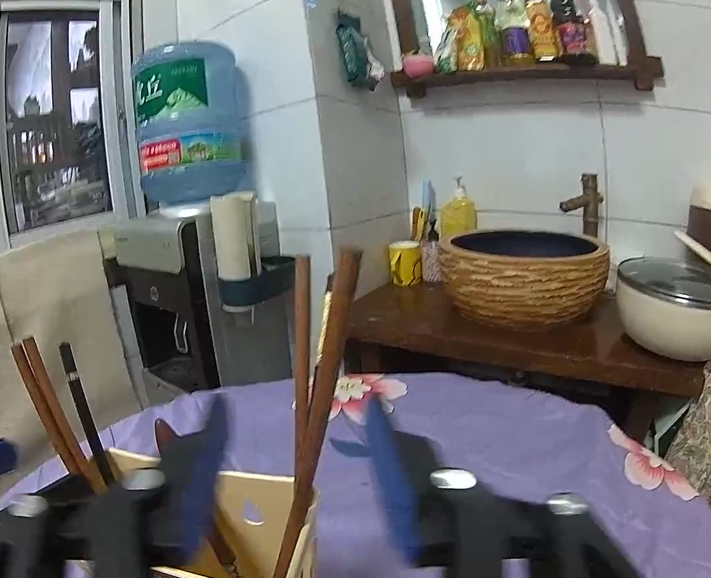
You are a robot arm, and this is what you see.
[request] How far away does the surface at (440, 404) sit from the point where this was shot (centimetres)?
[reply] 50.3 cm.
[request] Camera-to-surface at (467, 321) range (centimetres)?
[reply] 78.6 cm.
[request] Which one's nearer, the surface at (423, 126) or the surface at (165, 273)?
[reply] The surface at (165, 273).
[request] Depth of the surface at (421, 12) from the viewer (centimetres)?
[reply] 98.2 cm.
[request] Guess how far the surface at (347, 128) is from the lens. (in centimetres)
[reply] 90.5 cm.
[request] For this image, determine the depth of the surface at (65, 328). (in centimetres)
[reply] 80.5 cm.
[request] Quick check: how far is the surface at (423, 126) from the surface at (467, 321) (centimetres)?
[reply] 61.9 cm.
